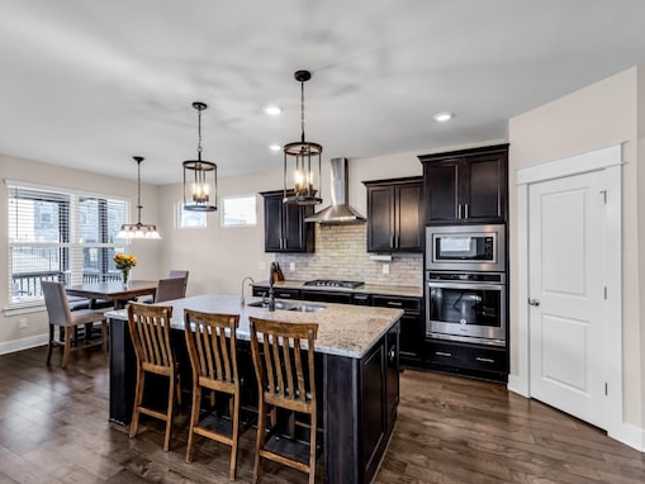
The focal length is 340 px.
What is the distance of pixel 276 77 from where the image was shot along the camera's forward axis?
2615 mm

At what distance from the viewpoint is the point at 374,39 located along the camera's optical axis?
2166 mm

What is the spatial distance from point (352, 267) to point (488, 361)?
6.89 ft

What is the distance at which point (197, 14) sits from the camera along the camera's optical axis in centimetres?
188

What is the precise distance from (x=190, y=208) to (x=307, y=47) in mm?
1587

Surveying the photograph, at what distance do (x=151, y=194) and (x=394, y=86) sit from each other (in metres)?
5.58

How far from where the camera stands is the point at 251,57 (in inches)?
91.7

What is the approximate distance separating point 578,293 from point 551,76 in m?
1.79

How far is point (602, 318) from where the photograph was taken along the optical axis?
2841 millimetres

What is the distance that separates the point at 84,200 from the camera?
555 cm

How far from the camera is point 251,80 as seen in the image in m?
2.65

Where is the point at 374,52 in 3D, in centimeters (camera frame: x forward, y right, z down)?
(231, 34, -126)

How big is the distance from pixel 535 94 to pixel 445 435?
293 centimetres

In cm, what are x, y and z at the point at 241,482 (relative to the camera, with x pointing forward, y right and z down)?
(212, -51, 151)

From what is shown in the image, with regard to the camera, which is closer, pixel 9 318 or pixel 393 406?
pixel 393 406

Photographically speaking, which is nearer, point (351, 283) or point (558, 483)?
point (558, 483)

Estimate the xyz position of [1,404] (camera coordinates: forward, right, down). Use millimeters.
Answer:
(3027, -2962, 1503)

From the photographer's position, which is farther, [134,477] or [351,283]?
[351,283]

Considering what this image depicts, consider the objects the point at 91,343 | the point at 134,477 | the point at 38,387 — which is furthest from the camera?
the point at 91,343

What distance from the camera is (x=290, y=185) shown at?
18.5 ft

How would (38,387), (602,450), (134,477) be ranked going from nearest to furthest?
(134,477) → (602,450) → (38,387)

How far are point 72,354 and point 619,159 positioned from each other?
247 inches

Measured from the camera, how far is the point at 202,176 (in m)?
2.98
